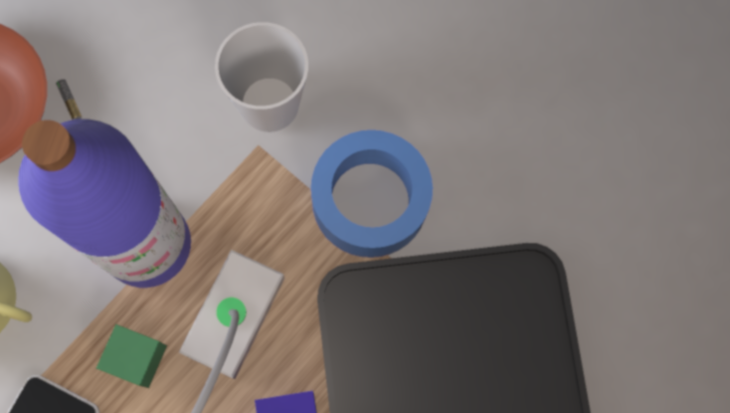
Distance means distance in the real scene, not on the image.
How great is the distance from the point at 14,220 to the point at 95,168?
313mm

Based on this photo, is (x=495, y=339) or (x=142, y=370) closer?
(x=142, y=370)

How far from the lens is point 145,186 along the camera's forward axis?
0.667 metres

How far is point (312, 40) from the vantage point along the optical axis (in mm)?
932

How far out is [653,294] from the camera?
877mm

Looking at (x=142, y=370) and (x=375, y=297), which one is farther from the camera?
(x=375, y=297)

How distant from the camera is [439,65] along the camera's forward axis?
92.9cm

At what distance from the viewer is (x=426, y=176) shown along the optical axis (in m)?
0.849

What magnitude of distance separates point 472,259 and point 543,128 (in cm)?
15.5

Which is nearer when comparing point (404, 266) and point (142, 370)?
point (142, 370)

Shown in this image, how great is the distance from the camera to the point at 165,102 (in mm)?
910

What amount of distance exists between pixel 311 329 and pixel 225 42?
0.920ft

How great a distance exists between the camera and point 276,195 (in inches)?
35.02

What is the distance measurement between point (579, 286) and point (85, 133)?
1.623 feet

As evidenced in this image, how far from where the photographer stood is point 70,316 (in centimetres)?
85.4

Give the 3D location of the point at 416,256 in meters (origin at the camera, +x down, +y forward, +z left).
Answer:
(0.048, 0.866, -0.049)

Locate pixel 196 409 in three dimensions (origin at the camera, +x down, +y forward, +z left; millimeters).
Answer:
(153, 674, 127)
